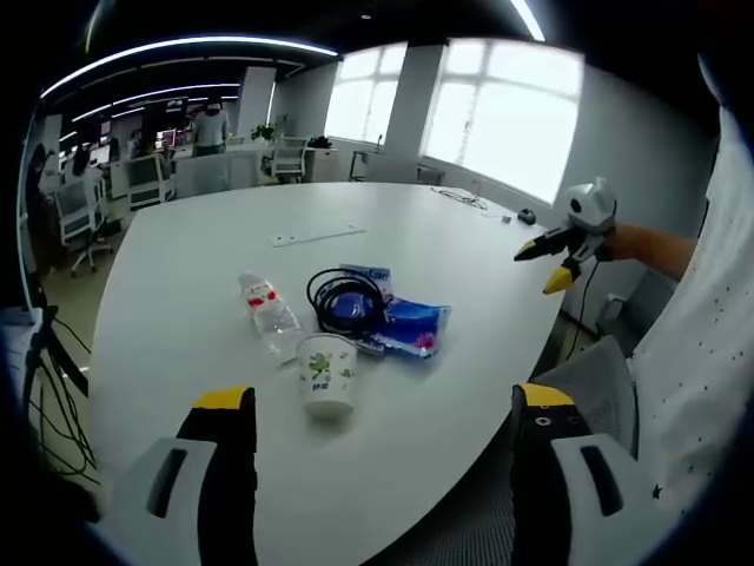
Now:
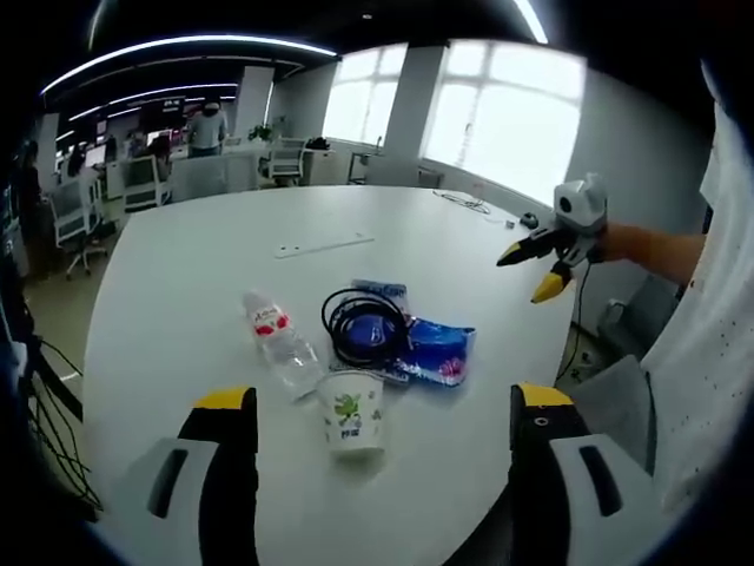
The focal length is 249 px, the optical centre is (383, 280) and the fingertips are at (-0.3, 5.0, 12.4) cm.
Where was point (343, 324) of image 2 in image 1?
[327, 301]
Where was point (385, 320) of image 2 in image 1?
[365, 297]
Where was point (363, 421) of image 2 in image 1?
[332, 376]
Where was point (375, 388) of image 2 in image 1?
[347, 350]
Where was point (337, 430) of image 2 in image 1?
[309, 385]
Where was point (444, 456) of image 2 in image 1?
[414, 421]
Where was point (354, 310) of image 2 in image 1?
[337, 288]
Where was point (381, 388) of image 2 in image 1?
[354, 353]
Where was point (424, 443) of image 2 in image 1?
[395, 408]
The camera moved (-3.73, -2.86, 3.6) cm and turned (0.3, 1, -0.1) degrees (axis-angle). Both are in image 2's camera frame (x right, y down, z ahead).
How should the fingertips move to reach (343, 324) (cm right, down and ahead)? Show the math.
Same point in image 1: (327, 301)
Lens distortion: small
Corrected for the turn = (327, 301) rotated by (-0.3, -1, 0.1) degrees = (322, 302)
Shift in y = 302 - 324 = -22 px
Pixels from centre = 302 - 280 = 22 px
Depth = (focal length * move down - pixels from centre * move ahead) / shift = (249 * (-2.86) - 22 * 3.6) / (-22) = (-712.14 - 79.2) / (-22) = -791.34 / (-22) = 36.0 cm
Right of the camera: about -6.0 cm
Down from the camera: about 6.4 cm
Offset = (right, down, depth) - fingertips = (-6.0, 6.4, 36.0) - (-0.3, 5.0, 12.4) = (-5.7, 1.4, 23.6) cm
Between the fingers? no
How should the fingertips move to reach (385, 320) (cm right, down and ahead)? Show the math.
Same point in image 1: (365, 297)
Lens distortion: small
Corrected for the turn = (365, 297) rotated by (-0.3, -1, 0.1) degrees = (361, 298)
Shift in x = 361 - 385 = -24 px
Pixels from centre = 361 - 383 = -22 px
Depth = (focal length * move right - pixels from centre * move ahead) / shift = (249 * (-3.73) - (-22) * 3.6) / (-24) = (-928.77 - (-79.2)) / (-24) = -849.57 / (-24) = 35.4 cm
Right of the camera = (x - centre x) * depth / focal length = (385 - 383) * 35.4 / 249 = 0.3 cm
Down from the camera = (y - centre y) * depth / focal length = (320 - 280) * 35.4 / 249 = 5.7 cm
Offset = (right, down, depth) - fingertips = (0.3, 5.7, 35.4) - (-0.3, 5.0, 12.4) = (0.6, 0.7, 23.0) cm
Between the fingers? no
